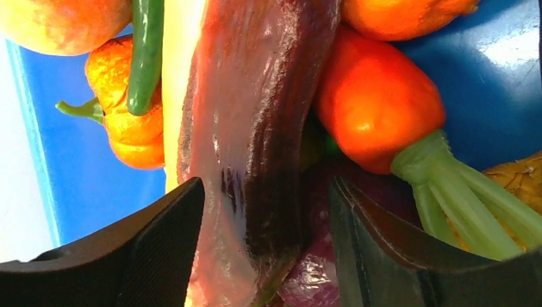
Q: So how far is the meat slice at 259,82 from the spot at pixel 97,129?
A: Roughly 158 mm
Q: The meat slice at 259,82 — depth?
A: Roughly 120 mm
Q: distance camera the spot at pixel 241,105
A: Roughly 128 mm
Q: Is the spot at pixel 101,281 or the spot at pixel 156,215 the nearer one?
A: The spot at pixel 101,281
